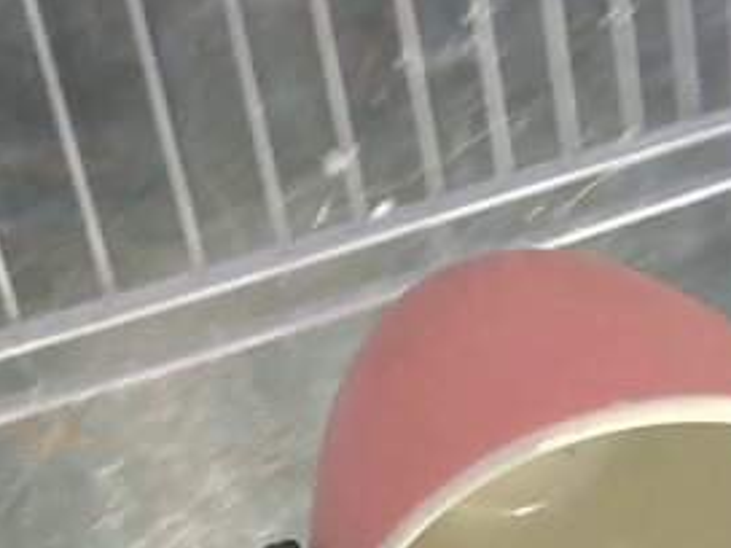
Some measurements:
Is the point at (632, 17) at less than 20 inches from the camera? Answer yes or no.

yes

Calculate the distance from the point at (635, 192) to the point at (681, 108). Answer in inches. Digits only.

1.5

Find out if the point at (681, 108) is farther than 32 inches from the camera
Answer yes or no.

no

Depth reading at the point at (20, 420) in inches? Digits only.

12.7

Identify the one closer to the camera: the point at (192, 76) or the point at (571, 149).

point at (192, 76)

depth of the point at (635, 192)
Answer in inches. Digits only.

16.5

